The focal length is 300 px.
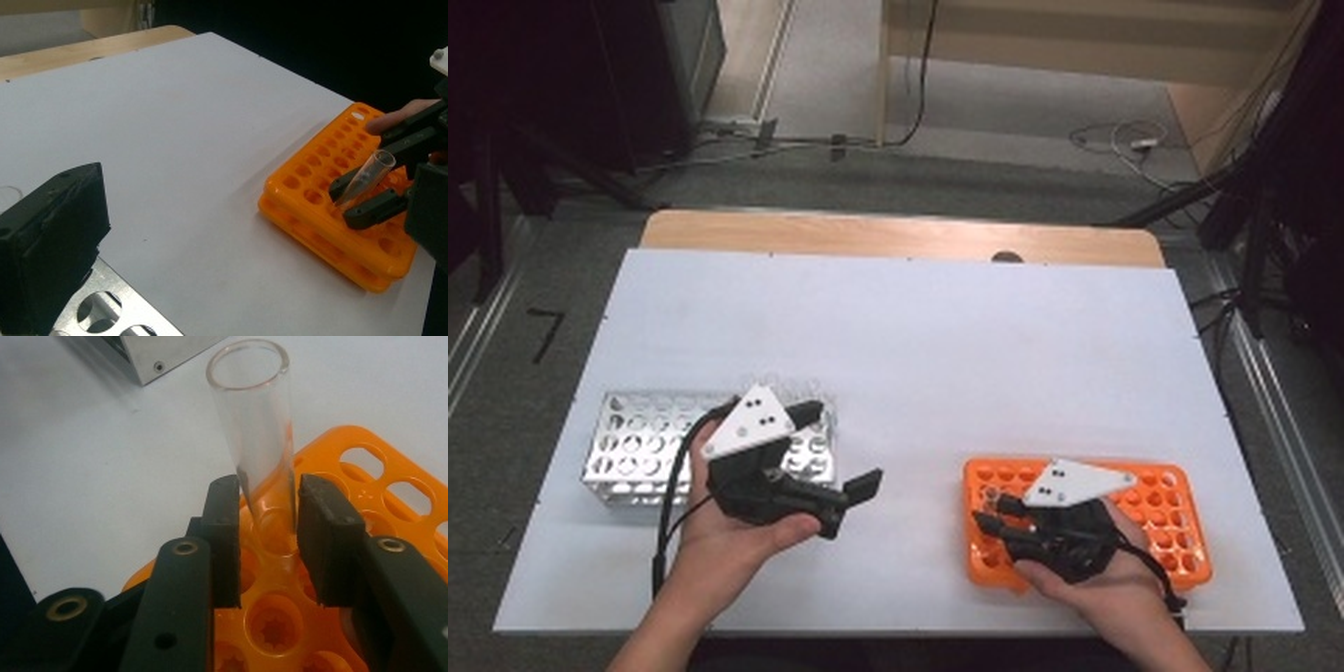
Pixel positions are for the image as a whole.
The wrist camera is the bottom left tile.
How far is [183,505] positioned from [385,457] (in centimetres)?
10.5

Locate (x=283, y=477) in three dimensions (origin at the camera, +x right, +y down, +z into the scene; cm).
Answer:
(1.5, -0.7, 7.4)

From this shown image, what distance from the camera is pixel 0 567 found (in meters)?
0.170

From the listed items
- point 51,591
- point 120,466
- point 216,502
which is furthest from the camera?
point 120,466

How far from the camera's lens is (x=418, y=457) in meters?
0.172

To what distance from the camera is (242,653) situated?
9.2 cm

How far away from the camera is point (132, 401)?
216 mm

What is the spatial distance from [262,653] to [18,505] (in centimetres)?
16.7

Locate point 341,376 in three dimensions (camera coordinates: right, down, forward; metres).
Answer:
(0.083, -0.091, 0.209)

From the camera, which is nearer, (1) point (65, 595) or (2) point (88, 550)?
(1) point (65, 595)

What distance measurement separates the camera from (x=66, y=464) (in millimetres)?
196

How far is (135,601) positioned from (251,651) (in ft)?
0.139

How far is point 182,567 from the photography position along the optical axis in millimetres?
67

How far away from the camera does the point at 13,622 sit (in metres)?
0.155

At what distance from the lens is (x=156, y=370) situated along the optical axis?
21.7 cm

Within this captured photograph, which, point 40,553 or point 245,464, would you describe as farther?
point 40,553

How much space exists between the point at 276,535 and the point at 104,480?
13.1cm
